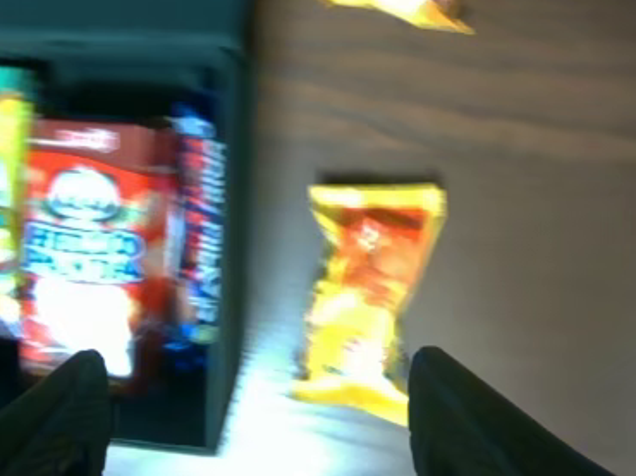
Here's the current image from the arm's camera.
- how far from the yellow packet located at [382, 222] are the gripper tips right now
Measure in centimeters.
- Roughly 20.5 centimeters.
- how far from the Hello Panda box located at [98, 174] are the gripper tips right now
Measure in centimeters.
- Roughly 19.5 centimeters.
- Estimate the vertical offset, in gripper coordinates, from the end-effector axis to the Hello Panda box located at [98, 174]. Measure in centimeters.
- Down: 3.5 centimeters.
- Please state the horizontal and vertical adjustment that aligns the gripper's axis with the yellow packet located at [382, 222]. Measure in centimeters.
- Right: 6.6 centimeters / down: 6.4 centimeters.
